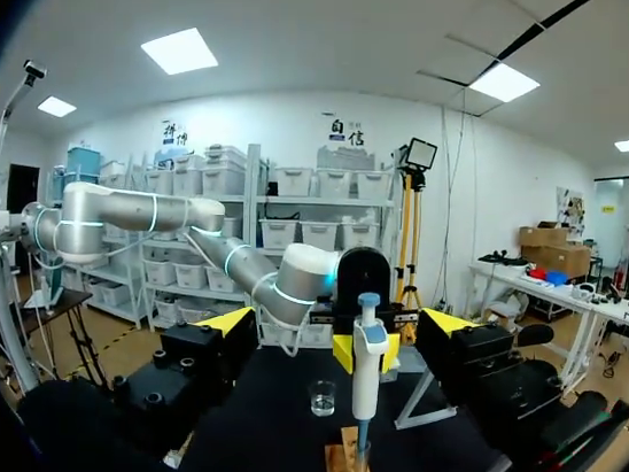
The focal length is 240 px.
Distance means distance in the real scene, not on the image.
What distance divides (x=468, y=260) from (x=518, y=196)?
4.096 feet

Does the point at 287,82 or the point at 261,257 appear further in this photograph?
the point at 287,82

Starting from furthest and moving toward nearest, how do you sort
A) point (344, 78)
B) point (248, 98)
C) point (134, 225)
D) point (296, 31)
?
point (248, 98) > point (344, 78) > point (296, 31) > point (134, 225)

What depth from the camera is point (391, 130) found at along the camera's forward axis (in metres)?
2.357

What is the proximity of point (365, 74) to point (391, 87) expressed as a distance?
38.7 cm

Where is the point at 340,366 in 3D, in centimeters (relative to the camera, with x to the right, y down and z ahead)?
(7.6, 43.3, 71.3)

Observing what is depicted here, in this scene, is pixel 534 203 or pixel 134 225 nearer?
pixel 134 225

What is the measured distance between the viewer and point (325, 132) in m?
2.358

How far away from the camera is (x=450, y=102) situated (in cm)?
218.4

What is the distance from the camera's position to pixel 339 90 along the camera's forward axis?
7.578 feet

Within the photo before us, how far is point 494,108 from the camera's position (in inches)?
79.70

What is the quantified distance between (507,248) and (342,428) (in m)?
3.303

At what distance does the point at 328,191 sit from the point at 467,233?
5.975 feet

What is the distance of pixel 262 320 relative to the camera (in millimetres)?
2016

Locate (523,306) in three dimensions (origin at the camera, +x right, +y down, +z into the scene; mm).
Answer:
(2556, 921, 2066)

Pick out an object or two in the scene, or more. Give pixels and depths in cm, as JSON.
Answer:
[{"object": "pipette", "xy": [365, 372], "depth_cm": 18.3}]

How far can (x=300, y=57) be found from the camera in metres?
1.732

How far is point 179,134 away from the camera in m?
2.339
